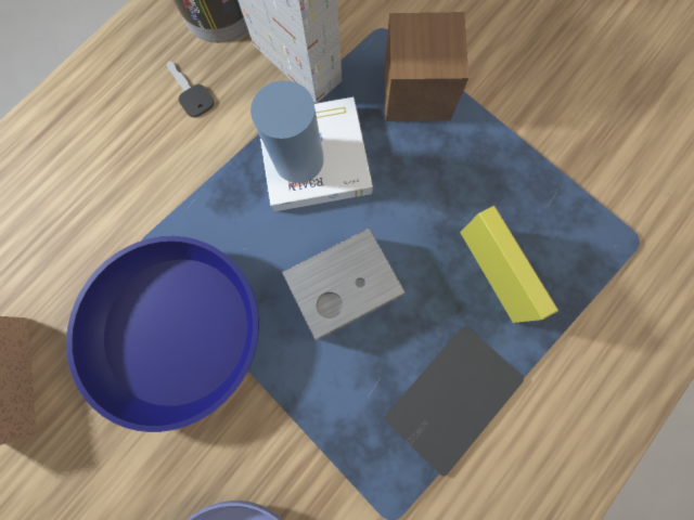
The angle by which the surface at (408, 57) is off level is 0 degrees.
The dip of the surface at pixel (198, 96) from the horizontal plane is 0 degrees.
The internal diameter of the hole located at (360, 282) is 0.7 cm.
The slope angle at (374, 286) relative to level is 0 degrees.
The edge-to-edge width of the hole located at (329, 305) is 1.7 cm.
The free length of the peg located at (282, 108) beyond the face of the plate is 6.5 cm.
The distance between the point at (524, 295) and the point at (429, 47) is 17.5 cm.
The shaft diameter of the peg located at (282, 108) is 3.7 cm.
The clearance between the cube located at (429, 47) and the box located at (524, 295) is 8.7 cm.
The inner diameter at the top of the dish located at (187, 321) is 11.9 cm.
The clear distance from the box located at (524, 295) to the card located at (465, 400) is 2.4 cm.
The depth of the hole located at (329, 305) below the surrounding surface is 0.9 cm.
